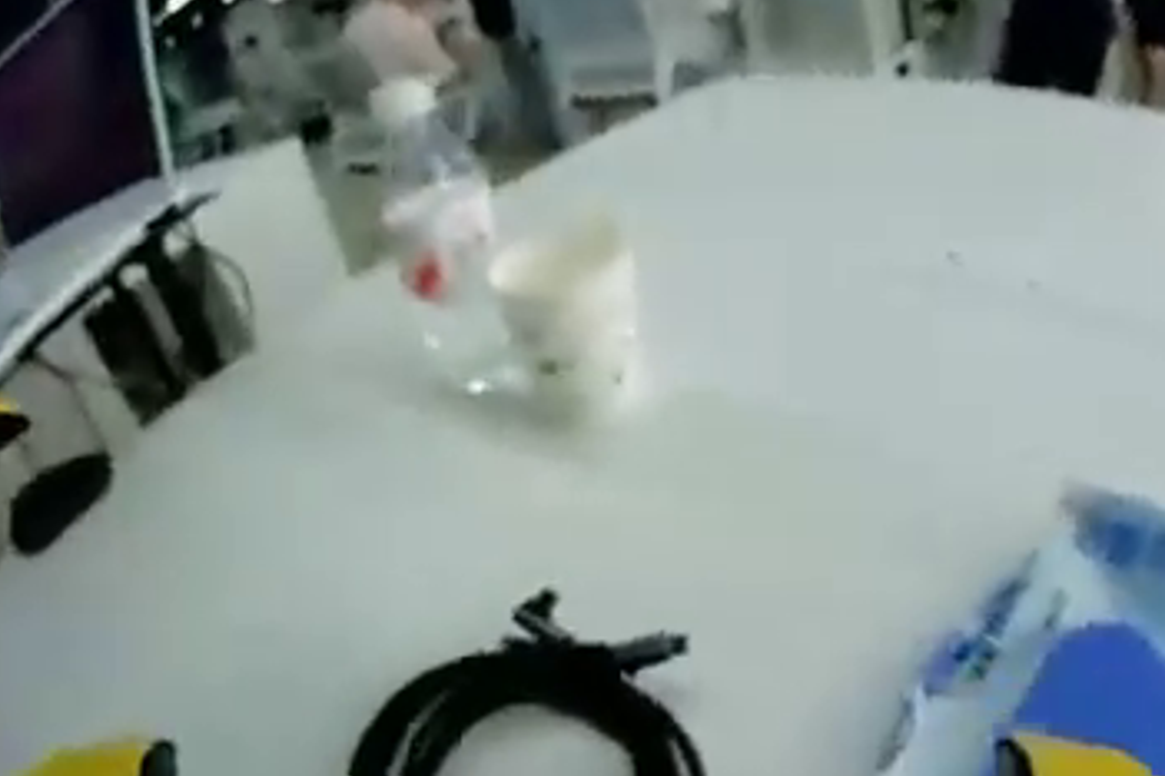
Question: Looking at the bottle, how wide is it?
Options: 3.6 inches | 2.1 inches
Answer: 2.1 inches

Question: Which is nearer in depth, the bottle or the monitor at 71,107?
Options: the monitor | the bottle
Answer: the bottle

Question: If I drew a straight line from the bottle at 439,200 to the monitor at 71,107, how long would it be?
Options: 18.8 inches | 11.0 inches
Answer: 18.8 inches

